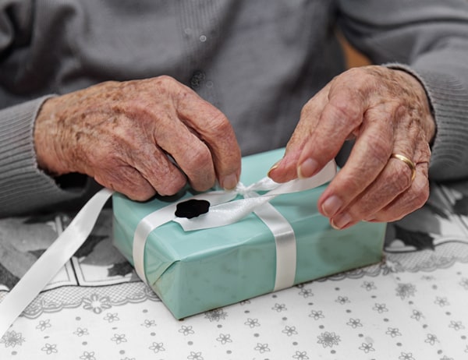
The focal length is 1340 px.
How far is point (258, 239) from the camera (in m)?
0.961
